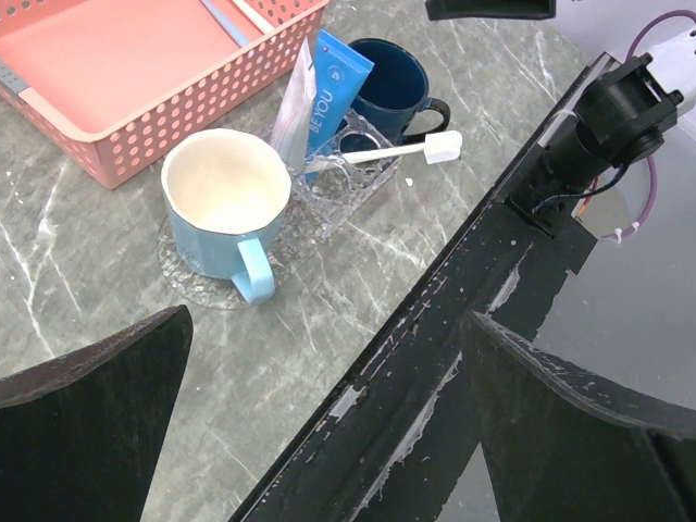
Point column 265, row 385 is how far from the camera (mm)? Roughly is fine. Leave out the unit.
375
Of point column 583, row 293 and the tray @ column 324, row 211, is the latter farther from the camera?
Nope
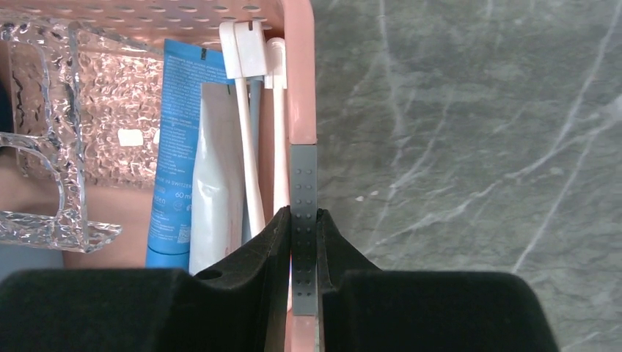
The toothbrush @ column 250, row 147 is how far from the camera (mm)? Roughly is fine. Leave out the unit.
175
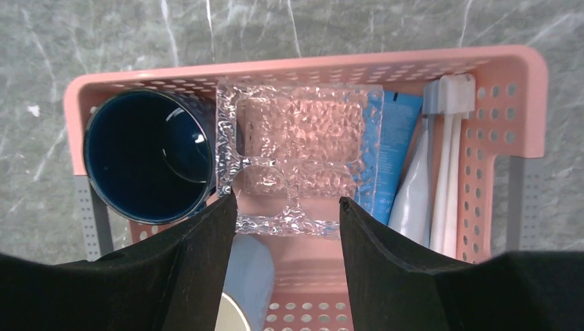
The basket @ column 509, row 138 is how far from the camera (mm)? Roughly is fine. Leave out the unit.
187
